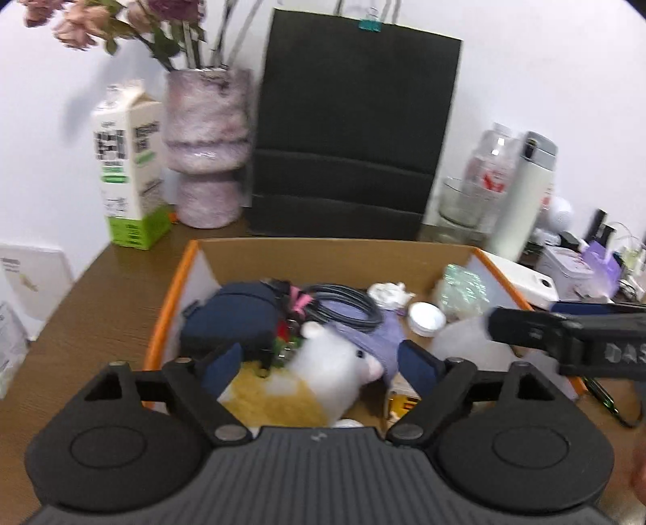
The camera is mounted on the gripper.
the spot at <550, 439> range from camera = 4 centimeters
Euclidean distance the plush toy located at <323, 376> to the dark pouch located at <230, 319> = 7 centimeters
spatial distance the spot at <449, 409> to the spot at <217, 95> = 40 centimeters
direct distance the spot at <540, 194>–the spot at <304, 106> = 37 centimeters
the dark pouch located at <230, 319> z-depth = 20 centimeters
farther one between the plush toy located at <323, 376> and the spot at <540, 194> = the spot at <540, 194>
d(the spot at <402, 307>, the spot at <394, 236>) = 15 centimeters
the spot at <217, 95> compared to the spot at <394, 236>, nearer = the spot at <217, 95>
